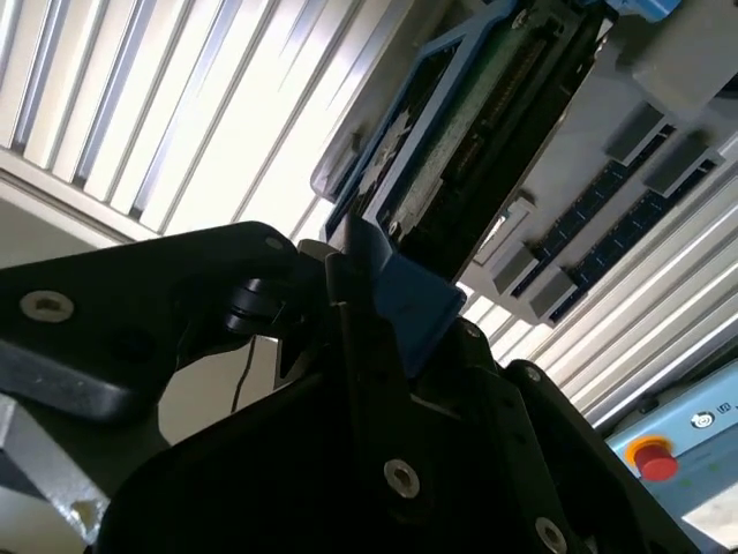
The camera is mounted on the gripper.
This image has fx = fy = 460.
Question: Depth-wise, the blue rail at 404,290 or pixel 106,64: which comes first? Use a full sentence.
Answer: Of the two, the blue rail at 404,290 and pixel 106,64, the one nearest the camera is the blue rail at 404,290.

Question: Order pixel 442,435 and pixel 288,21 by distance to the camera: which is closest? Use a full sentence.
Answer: Of pixel 442,435 and pixel 288,21, the camera is closer to pixel 442,435.

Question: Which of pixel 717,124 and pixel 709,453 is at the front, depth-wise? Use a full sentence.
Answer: Of the two, pixel 717,124 and pixel 709,453, the one nearest the camera is pixel 717,124.

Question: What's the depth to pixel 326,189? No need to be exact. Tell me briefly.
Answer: The distance between the lens and pixel 326,189 is 30 centimeters.

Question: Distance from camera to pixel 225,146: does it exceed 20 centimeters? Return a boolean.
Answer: true

